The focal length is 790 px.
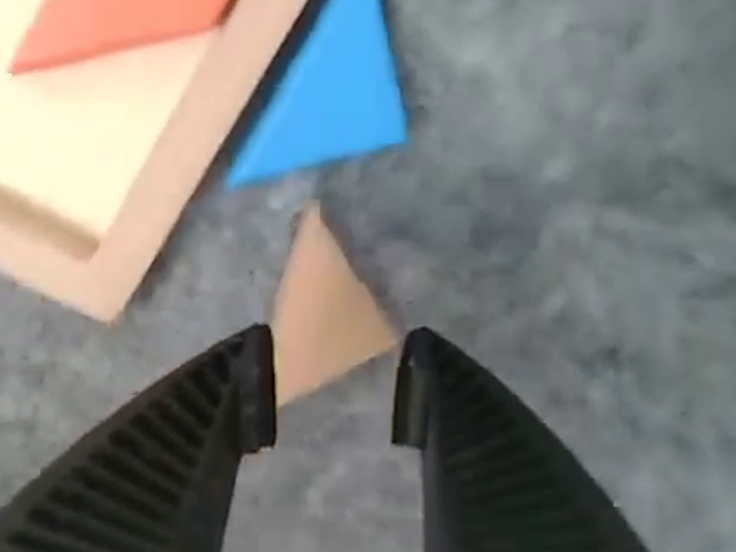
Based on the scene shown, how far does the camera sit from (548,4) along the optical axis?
0.153 metres

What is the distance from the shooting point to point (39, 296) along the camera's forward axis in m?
0.160

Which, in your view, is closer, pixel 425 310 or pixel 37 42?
pixel 37 42

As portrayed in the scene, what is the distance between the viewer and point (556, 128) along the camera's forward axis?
0.163m

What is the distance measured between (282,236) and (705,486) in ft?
0.402

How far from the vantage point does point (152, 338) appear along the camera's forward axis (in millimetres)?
167

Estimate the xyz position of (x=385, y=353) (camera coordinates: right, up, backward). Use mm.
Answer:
(4, -17, -178)

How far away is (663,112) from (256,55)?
8.5cm

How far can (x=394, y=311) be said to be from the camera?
0.571 ft

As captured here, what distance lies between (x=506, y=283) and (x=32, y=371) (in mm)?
103

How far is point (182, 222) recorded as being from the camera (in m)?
0.159

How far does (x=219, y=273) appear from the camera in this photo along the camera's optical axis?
164 millimetres

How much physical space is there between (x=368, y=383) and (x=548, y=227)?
52mm

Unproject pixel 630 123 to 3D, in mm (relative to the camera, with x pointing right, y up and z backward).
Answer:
(53, 31, -165)

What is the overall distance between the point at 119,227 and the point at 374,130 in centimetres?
5.2

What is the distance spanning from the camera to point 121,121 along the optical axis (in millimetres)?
146

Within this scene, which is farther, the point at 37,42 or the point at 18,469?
the point at 18,469

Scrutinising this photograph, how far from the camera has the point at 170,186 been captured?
14.7cm

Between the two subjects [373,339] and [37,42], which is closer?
[37,42]

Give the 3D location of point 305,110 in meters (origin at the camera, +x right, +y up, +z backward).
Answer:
(-0.012, 0.031, -0.146)

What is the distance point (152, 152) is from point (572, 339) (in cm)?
10.1
